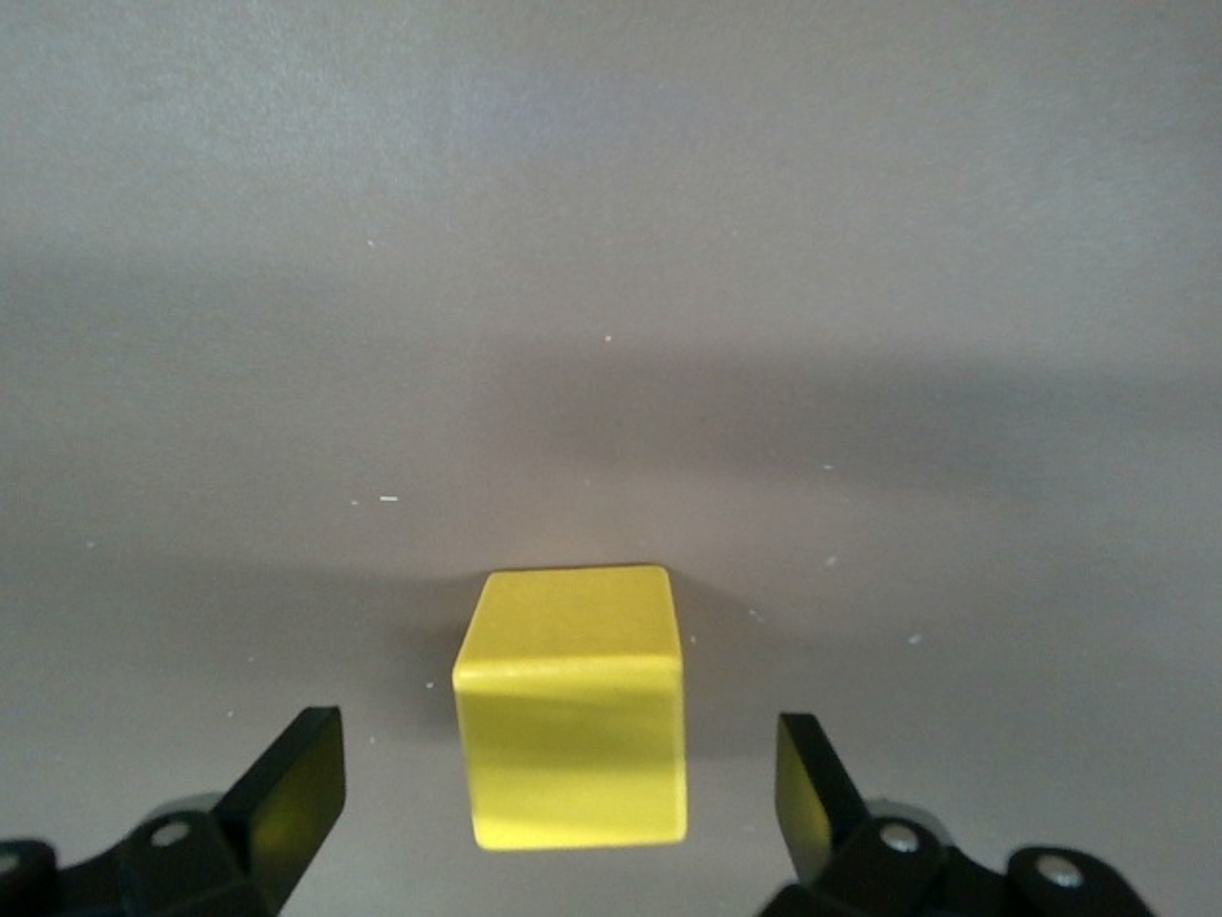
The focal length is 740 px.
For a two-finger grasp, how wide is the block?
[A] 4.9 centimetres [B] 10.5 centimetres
A
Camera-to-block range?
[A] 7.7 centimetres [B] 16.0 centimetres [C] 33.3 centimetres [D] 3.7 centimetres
B
